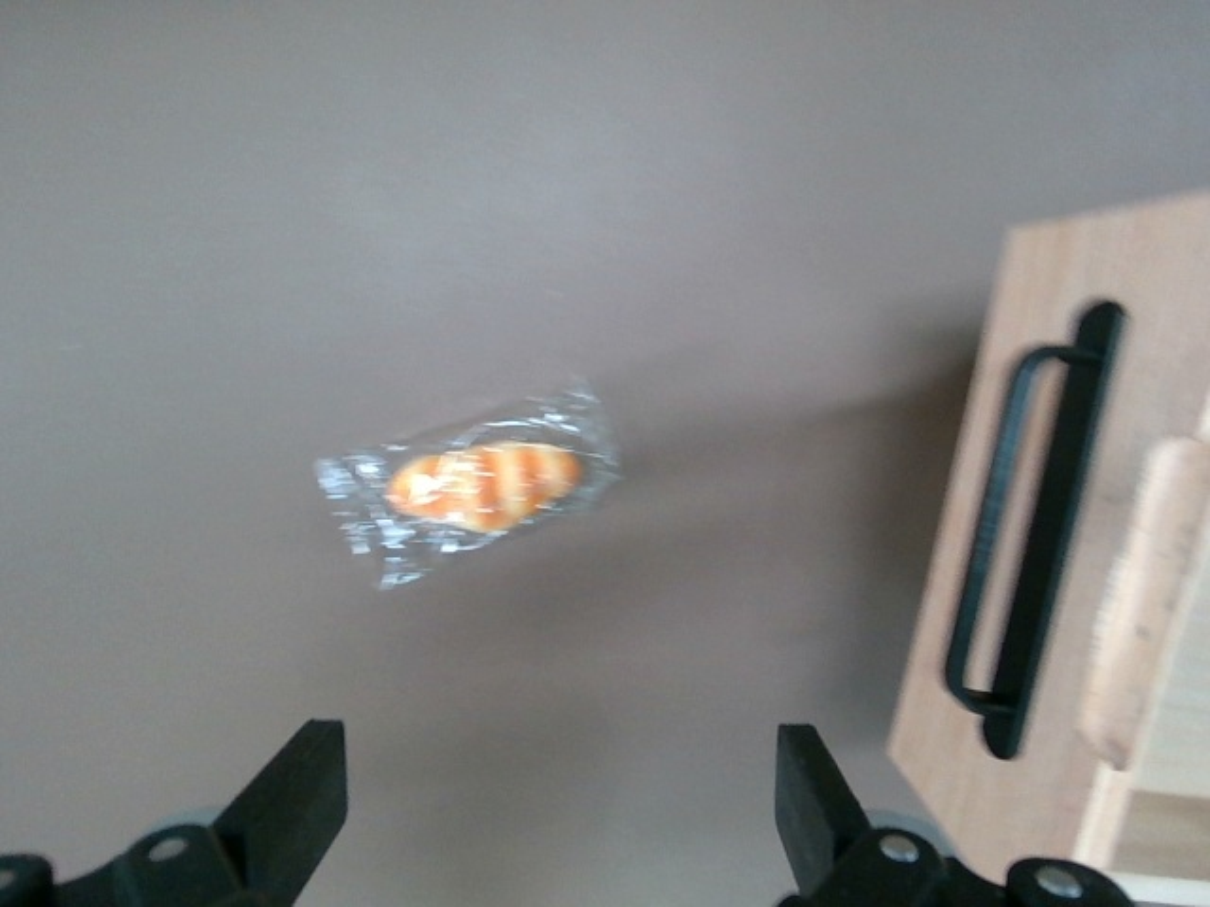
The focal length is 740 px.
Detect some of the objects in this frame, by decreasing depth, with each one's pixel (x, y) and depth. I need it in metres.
- plastic wrapped bread: [413, 505], 0.515 m
- wooden drawer cabinet: [1055, 700], 0.302 m

